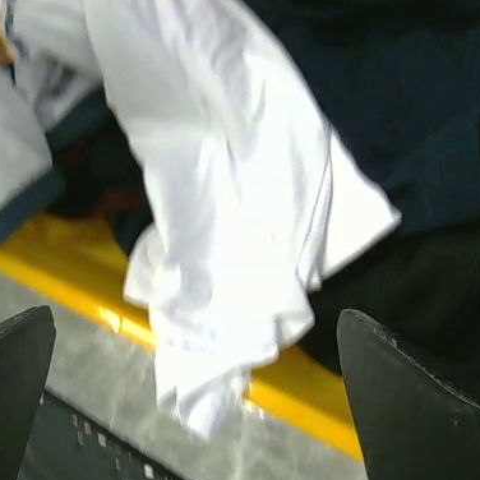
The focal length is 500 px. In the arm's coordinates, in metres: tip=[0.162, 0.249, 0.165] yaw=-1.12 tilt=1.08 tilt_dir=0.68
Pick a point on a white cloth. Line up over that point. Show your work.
White cloth: at (264, 206)
Spot straight below the gripper: (281, 328)
Offset right in the picture ≈ -0.008 m
Offset up in the picture ≈ 0.062 m
Picture right, in the arm's axes = (cos(yaw), sin(yaw)) = (cos(-1.12), sin(-1.12)) = (0.436, -0.900)
Picture up, in the arm's axes = (-sin(yaw), cos(yaw)) = (0.900, 0.436)
Move = offset right × picture right + offset up × picture up = -0.008 × (0.436, -0.900) + 0.062 × (0.900, 0.436) = (0.052, 0.034) m
Target = tip + move = (0.162, 0.249) + (0.052, 0.034) = (0.214, 0.283) m
Distance to move = √(0.052² + 0.034²) = 0.062 m
Already lined up (within 0.02 m)? 0.062 ≥ 0.02, so no
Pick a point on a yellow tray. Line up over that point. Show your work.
Yellow tray: at (70, 262)
Spot straight below the gripper: (281, 328)
Offset right in the picture ≈ -0.141 m
Offset up in the picture ≈ 0.042 m
Picture right, in the arm's axes = (cos(yaw), sin(yaw)) = (cos(-1.12), sin(-1.12)) = (0.436, -0.900)
Picture up, in the arm's axes = (-sin(yaw), cos(yaw)) = (0.900, 0.436)
Move = offset right × picture right + offset up × picture up = -0.141 × (0.436, -0.900) + 0.042 × (0.900, 0.436) = (-0.024, 0.145) m
Target = tip + move = (0.162, 0.249) + (-0.024, 0.145) = (0.138, 0.394) m
Distance to move = √((-0.024)² + 0.145²) = 0.147 m
Already lined up (within 0.02 m)? 0.147 ≥ 0.02, so no
